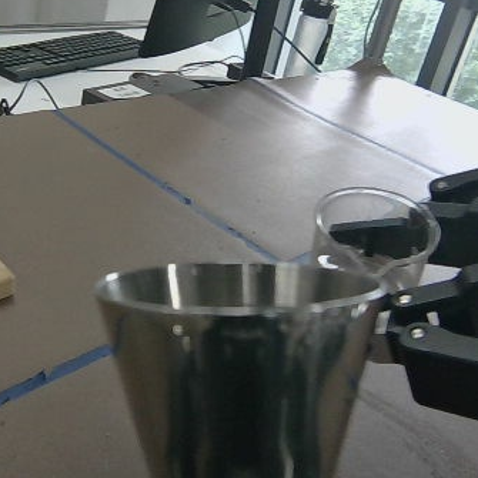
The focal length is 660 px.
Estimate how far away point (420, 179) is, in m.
0.891
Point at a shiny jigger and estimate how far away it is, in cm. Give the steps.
Position in the image: (240, 360)
Opposite edges: (123, 383), (357, 383)
Size in pixels = 357 − 123 = 234 px
True size ≈ 7.2 cm
Depth = focal length × true size / size in pixels = 660 × 7.2 / 234 = 20.3 cm
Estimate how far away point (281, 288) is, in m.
0.235
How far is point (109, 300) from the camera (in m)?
0.208
